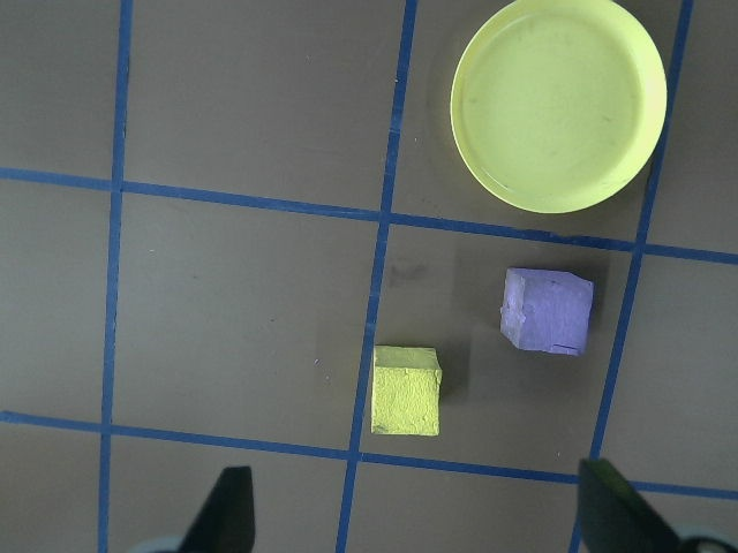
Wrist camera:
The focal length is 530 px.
### Need depth of the surface at <164, 361> from the camera. [inches]
20.3 in

### How far is the surface at <90, 295> from me, looking through this camera in inches?
19.8 in

### Give the depth of the surface at <620, 417> relative to the camera. [inches]
20.7 in

### how far away is the surface at <483, 203> from the camera in this shot
[inches]
19.2 in

### I want to know how far the surface at <467, 319> is from the camera. [inches]
20.0 in

### how far is the surface at <467, 319> from the surface at <90, 295> in real life
[inches]
14.1 in

### Are the camera and the surface at <429, 96> separated by more than 40 in?
no

